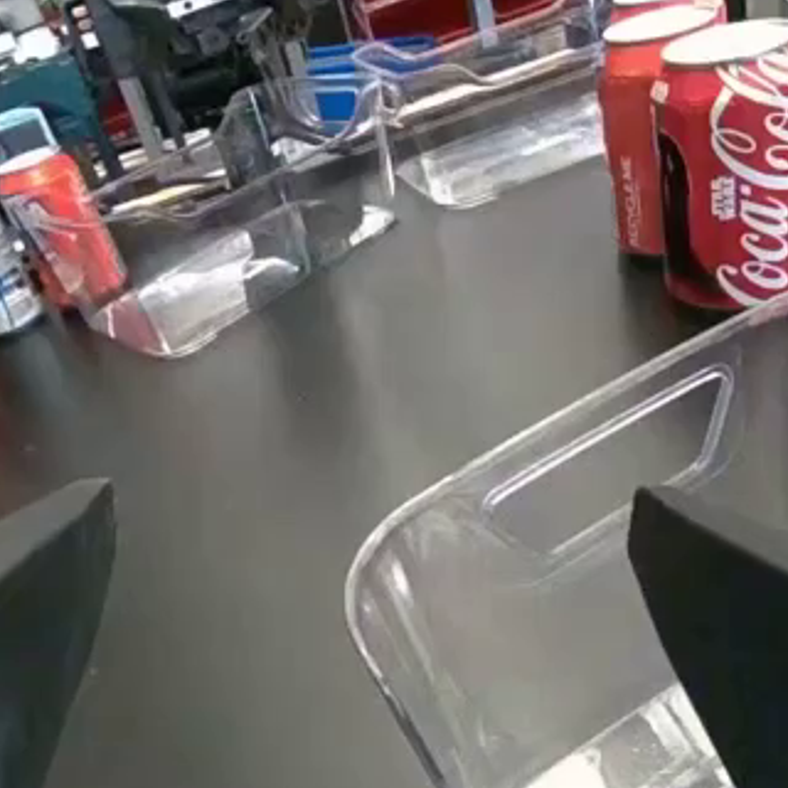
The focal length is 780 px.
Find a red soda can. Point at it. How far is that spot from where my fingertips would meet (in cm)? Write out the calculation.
Where the fingertips would meet: pixel (375, 499), depth ≈ 10.9 cm
Red soda can: pixel (636, 38), depth ≈ 38.5 cm
Forward = object depth - fingertip depth = 38.5 - 10.9 = 27.6 cm
Right of the fingertips ≈ 15.7 cm
Down from the fingertips ≈ -18.2 cm
Total distance = √(forward² + right² + down²) = √(27.6² + 15.7² + (-18.2)²) = 36.6 cm
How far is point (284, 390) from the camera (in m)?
0.440
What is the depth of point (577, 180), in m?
0.576
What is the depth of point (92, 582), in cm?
9.4
